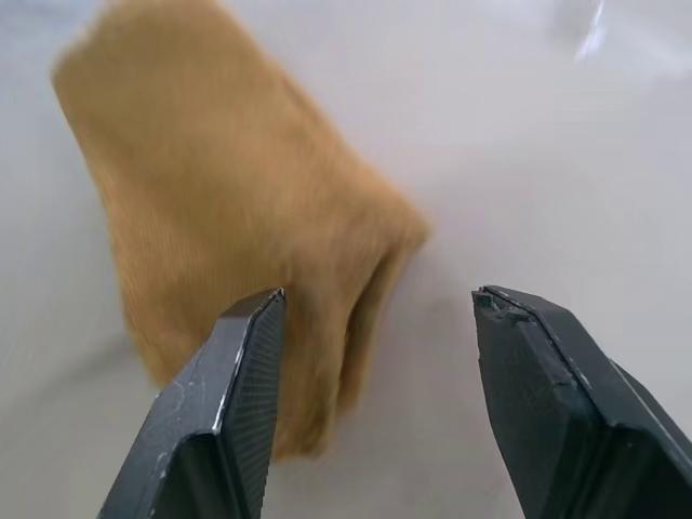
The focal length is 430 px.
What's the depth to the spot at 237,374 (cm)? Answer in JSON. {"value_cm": 6.5}
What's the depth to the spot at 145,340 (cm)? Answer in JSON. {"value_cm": 10.6}
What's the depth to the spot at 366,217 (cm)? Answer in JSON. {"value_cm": 10.9}
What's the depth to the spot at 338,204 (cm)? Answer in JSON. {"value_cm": 11.0}
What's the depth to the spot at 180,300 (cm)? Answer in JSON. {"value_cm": 10.8}
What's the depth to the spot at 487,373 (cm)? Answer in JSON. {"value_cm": 8.8}
